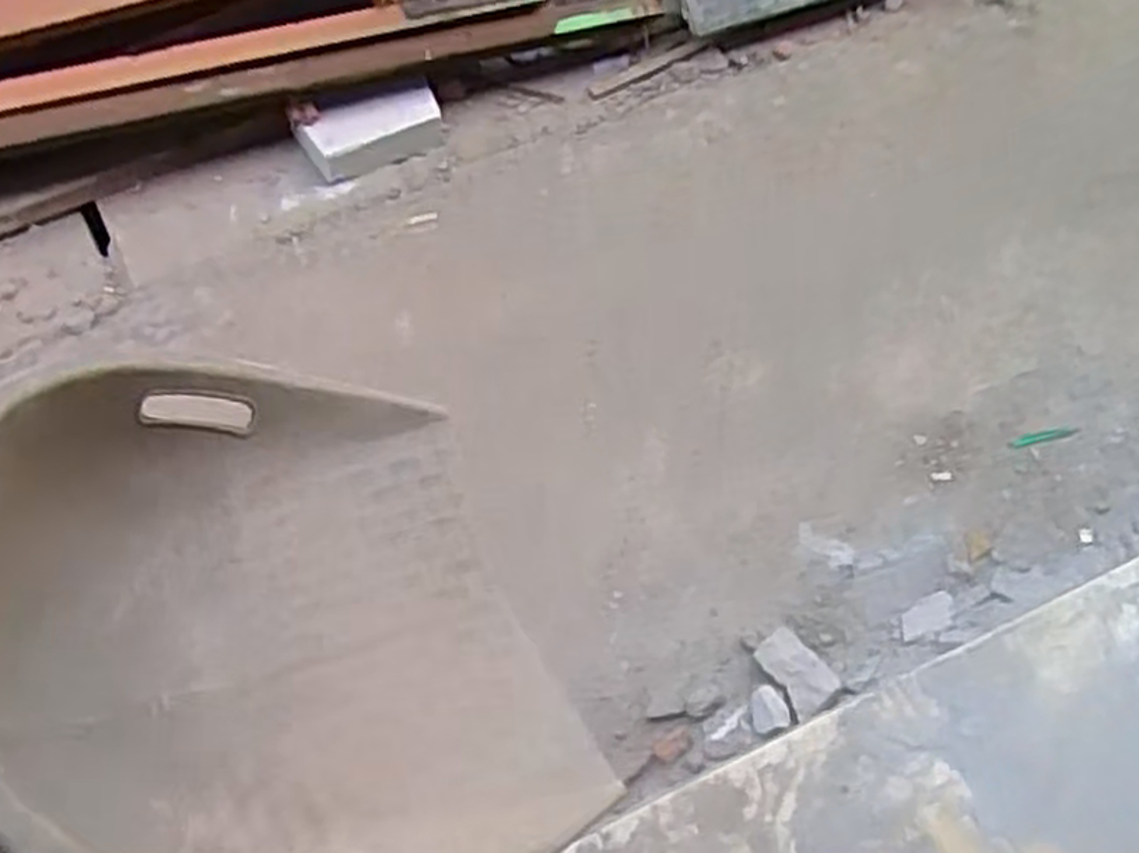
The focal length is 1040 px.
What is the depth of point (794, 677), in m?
1.382
